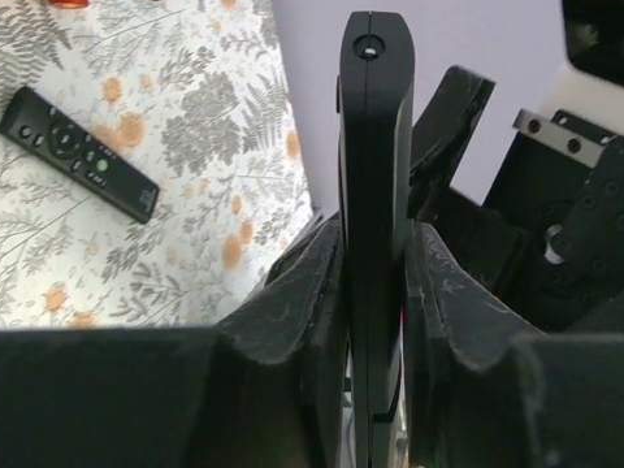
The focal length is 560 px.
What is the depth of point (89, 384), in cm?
3.2
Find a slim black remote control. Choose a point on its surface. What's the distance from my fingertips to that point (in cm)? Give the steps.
Where the fingertips would meet: at (381, 232), depth ≈ 14.9 cm
Slim black remote control: at (37, 126), depth ≈ 38.5 cm
Forward = object depth - fingertip depth = 38.5 - 14.9 = 23.6 cm
Right of the fingertips ≈ -24.3 cm
Down from the fingertips ≈ -4.3 cm
Total distance = √(forward² + right² + down²) = √(23.6² + (-24.3)² + (-4.3)²) = 34.1 cm
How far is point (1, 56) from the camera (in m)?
0.375
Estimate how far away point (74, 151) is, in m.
0.415
